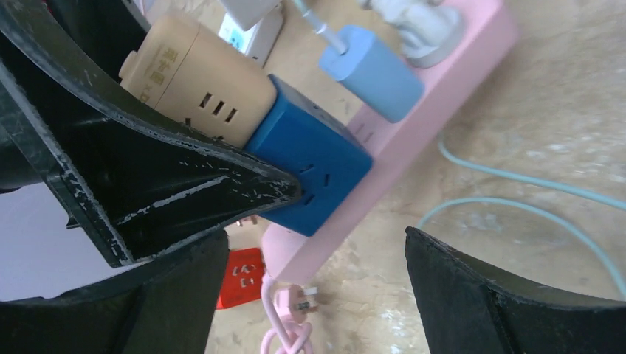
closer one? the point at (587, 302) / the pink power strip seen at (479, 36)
the point at (587, 302)
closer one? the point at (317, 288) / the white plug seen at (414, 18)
the white plug seen at (414, 18)
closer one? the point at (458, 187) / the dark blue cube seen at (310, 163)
the dark blue cube seen at (310, 163)
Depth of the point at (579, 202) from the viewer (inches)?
7 inches
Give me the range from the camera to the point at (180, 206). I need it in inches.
6 inches
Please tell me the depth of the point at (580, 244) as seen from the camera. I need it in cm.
17 centimeters
